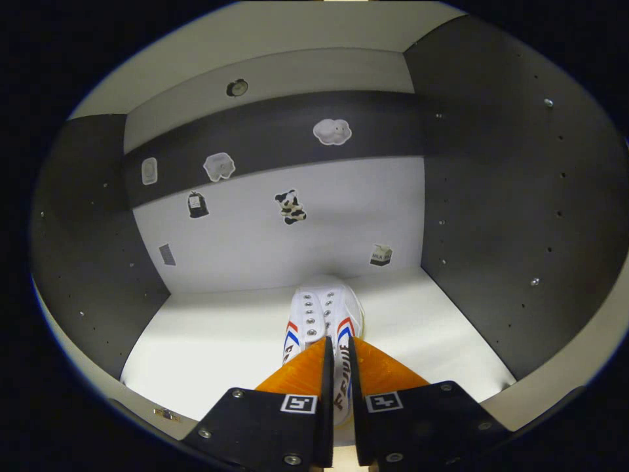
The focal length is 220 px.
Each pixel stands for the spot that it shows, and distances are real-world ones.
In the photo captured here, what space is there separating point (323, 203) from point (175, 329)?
0.340 metres

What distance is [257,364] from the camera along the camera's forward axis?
0.655 ft

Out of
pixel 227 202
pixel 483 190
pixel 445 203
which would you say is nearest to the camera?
pixel 483 190

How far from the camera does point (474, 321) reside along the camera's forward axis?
0.591 feet

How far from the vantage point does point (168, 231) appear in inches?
11.76

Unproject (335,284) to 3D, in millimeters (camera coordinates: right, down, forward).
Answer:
(29, 76, 280)

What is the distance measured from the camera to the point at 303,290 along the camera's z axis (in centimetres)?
27.6

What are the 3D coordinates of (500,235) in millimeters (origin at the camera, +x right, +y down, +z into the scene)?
(170, -2, 135)

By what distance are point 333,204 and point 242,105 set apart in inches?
8.75

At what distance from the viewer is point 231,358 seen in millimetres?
208

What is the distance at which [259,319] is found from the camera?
0.921 ft

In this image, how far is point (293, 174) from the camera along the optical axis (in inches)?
11.08

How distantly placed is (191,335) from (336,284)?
0.810ft

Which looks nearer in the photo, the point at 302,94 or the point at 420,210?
the point at 302,94

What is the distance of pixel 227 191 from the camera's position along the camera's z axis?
285 millimetres

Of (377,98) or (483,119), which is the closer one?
(483,119)

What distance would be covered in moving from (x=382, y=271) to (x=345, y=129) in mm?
272

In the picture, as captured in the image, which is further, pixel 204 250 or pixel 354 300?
pixel 204 250

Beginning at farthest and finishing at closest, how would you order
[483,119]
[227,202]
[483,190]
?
[227,202]
[483,190]
[483,119]

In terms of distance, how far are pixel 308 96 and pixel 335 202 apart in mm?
185

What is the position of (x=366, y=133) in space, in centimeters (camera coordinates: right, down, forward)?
(7.0, -16.6, 25.7)

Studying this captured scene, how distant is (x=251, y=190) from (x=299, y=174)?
0.074 meters

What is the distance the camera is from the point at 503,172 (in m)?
0.116
